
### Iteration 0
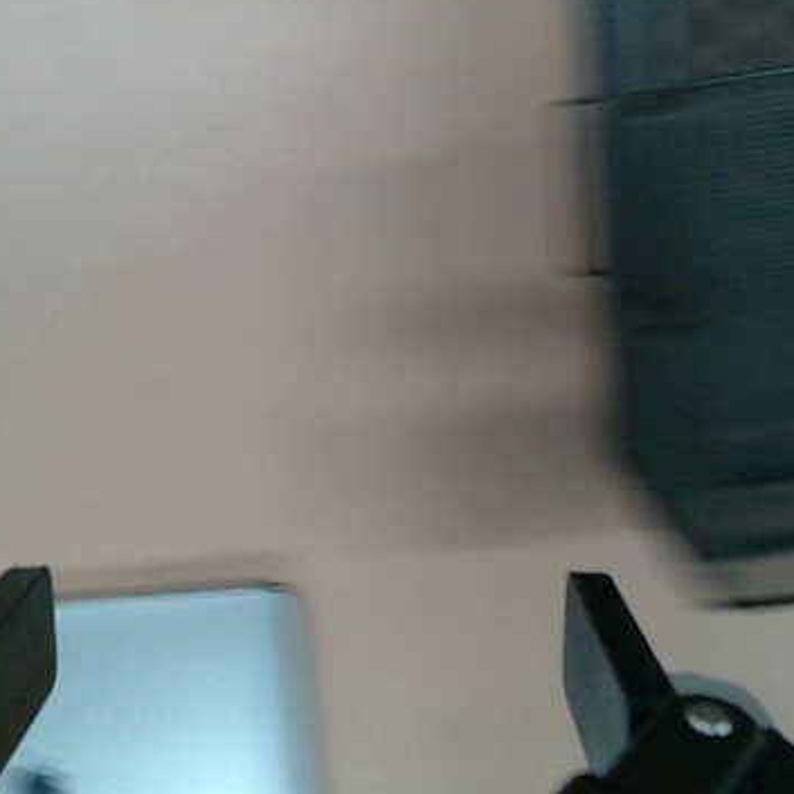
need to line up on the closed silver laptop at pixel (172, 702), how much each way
Left: 10 cm; down: 22 cm


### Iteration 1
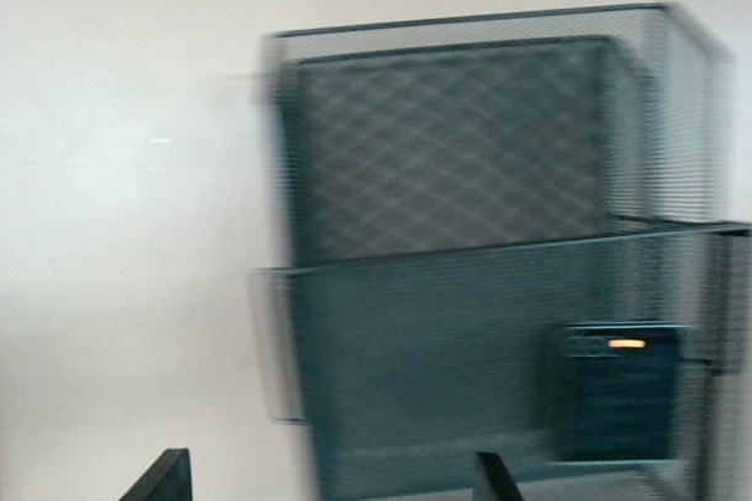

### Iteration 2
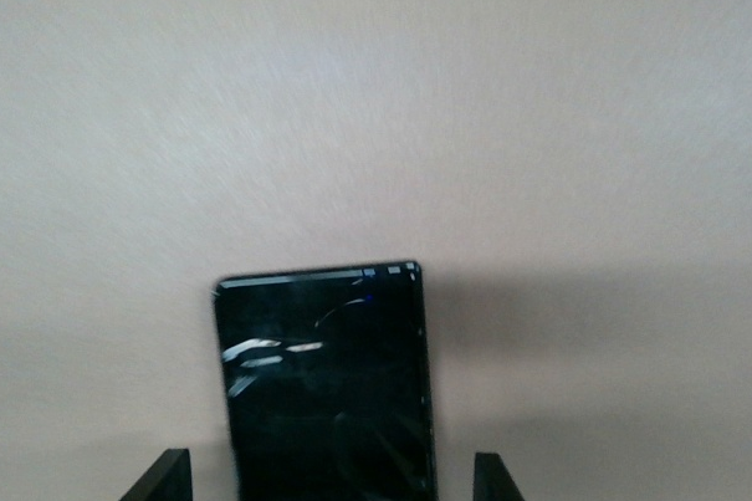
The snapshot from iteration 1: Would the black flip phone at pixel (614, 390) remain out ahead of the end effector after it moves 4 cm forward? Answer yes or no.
Yes

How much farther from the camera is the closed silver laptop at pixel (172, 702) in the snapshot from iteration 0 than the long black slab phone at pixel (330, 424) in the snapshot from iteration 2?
32 cm

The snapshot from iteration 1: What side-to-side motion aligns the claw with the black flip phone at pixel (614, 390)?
Right: 15 cm

